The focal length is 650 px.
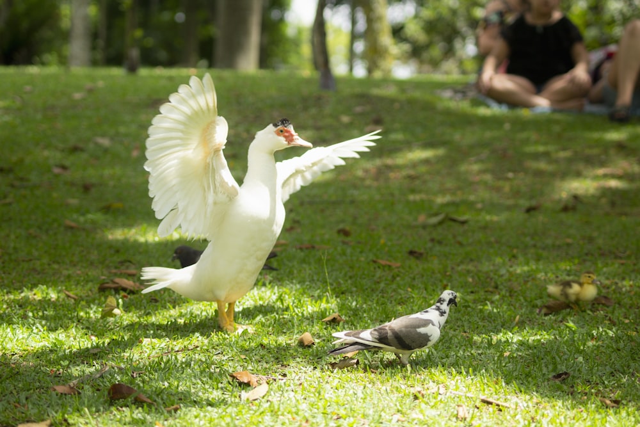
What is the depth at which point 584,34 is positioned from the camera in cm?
1475

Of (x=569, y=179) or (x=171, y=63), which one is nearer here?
(x=569, y=179)

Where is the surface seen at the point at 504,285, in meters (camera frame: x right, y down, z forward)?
(1.30, 0.51, 4.59)

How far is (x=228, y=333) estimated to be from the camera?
12.1 ft

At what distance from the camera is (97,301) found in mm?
4172

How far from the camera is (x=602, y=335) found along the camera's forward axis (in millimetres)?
3686

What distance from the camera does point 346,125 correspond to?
880 cm

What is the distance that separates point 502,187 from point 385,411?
4.95 meters

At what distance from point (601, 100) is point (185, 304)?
767cm

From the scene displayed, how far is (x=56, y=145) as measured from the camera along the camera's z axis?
25.6 ft

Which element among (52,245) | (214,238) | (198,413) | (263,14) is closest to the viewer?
(198,413)

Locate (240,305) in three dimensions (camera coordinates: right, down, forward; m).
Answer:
(-0.52, 0.60, 4.23)

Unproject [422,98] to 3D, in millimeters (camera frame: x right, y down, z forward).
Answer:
(1617, -1814, 10273)

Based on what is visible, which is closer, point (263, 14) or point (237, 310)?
point (237, 310)

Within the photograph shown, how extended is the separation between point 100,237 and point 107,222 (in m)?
0.43

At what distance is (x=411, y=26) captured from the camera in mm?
24719

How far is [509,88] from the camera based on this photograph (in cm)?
949

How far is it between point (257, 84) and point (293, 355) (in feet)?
25.4

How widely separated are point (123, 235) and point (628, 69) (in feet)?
22.3

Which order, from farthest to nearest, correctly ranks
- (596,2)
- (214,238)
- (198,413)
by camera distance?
(596,2), (214,238), (198,413)

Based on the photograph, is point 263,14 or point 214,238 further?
point 263,14

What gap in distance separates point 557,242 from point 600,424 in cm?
306

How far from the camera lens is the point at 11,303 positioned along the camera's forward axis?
403cm
